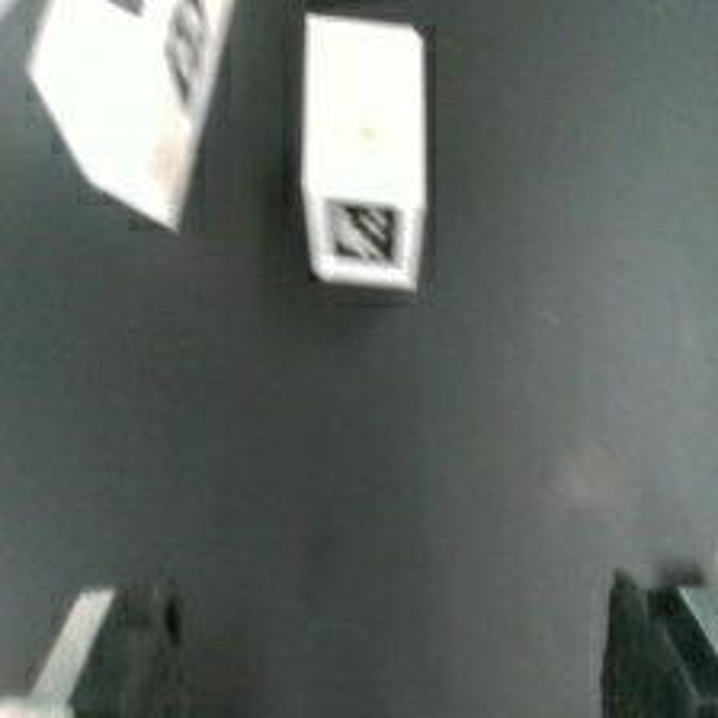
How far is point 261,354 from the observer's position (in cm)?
15.8

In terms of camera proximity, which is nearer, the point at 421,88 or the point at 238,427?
the point at 238,427

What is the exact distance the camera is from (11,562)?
145 millimetres

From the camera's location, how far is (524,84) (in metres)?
0.18

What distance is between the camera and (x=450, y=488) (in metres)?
0.15

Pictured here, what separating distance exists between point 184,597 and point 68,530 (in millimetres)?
36

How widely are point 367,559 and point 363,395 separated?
0.03 metres

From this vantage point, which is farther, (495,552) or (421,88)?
(421,88)

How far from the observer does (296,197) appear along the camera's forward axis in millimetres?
169

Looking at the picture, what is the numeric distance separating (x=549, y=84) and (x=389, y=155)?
7.5 cm

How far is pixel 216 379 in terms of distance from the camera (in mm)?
156

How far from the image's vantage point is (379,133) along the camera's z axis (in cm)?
14.0

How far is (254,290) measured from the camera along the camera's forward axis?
16.2 centimetres

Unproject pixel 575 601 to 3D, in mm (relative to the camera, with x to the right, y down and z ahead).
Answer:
(60, 40, 145)

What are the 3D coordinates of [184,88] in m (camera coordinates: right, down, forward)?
(-0.057, -0.047, 0.161)

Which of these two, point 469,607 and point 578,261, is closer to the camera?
point 469,607

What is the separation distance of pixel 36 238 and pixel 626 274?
0.19m

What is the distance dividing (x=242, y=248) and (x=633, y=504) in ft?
0.42

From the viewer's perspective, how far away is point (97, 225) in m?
0.17

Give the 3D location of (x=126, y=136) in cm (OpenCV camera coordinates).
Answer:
(-6.6, -3.4, 14.1)
